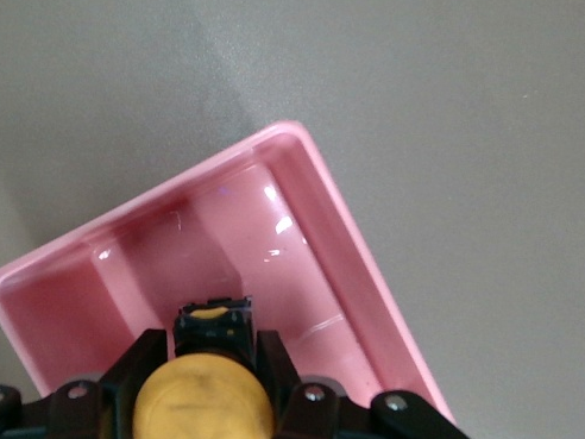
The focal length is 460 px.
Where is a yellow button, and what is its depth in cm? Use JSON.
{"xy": [202, 418], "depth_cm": 12.2}
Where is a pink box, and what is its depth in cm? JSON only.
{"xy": [256, 223], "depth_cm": 20.8}
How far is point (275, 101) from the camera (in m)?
0.208
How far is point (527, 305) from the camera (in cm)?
21.8
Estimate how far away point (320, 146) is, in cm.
21.0
